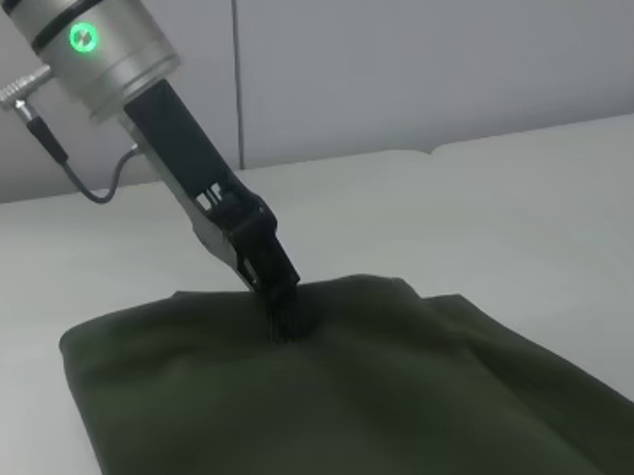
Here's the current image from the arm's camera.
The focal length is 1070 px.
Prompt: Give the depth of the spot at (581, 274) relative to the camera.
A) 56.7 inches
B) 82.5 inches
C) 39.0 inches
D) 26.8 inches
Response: D

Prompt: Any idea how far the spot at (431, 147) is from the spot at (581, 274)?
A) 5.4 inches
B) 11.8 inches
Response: B

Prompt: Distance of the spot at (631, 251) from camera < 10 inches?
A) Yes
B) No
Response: B

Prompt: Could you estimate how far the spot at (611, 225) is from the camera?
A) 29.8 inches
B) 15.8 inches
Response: A

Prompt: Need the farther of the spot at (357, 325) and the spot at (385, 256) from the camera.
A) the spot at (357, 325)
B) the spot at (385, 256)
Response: B

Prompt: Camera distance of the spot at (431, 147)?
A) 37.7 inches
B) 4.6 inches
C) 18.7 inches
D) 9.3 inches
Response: A

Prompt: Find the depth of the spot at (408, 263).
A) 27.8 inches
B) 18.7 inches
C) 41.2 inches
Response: A

